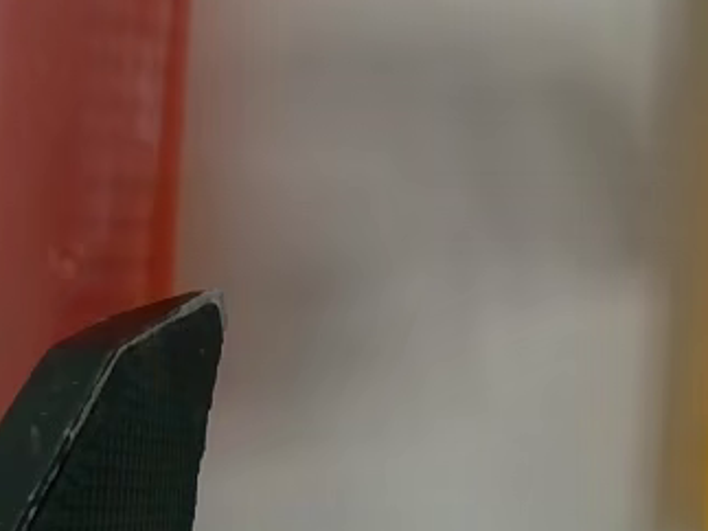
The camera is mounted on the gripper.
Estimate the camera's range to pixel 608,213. Around 12.8 cm.
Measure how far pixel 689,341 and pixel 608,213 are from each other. That's roughly 2.3 cm.
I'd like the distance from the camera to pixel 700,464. 12.9 cm from the camera.
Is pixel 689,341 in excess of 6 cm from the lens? Yes
